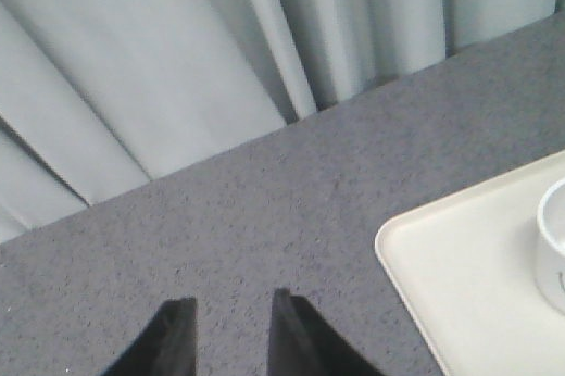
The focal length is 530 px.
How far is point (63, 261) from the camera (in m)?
0.654
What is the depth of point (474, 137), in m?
0.562
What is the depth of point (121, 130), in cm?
63.8
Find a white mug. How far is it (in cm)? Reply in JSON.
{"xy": [555, 260], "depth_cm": 38.0}
